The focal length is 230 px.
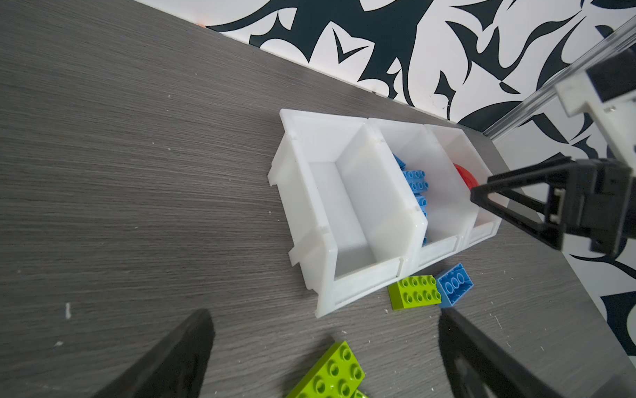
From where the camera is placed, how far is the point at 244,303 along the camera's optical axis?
0.212m

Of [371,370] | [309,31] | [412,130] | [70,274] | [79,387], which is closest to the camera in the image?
[79,387]

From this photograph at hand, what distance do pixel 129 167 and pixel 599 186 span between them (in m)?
0.407

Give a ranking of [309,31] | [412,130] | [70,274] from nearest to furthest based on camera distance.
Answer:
[70,274] → [412,130] → [309,31]

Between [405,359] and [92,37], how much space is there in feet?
1.597

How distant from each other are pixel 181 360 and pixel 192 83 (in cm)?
31.5

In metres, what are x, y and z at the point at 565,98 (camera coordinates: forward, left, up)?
(0.200, -0.222, 0.084)

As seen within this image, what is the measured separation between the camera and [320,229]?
18.9 centimetres

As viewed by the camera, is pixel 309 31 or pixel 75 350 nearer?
pixel 75 350

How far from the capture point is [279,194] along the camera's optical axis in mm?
278

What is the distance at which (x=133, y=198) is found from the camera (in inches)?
8.35

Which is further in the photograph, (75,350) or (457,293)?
(457,293)

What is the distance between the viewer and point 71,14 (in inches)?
10.60

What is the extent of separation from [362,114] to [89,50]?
15.53 inches

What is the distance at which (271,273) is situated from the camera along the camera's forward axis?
0.766 feet

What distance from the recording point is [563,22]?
48.9cm

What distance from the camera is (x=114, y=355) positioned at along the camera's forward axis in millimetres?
165

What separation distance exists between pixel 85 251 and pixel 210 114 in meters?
0.179

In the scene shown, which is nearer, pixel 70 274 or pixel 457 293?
pixel 70 274

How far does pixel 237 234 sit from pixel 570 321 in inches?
23.98

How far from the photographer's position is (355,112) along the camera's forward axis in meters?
0.445

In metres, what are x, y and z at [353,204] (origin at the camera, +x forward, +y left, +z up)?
(0.314, -0.048, -0.006)

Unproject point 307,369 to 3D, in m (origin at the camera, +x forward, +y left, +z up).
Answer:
(0.210, 0.009, -0.139)
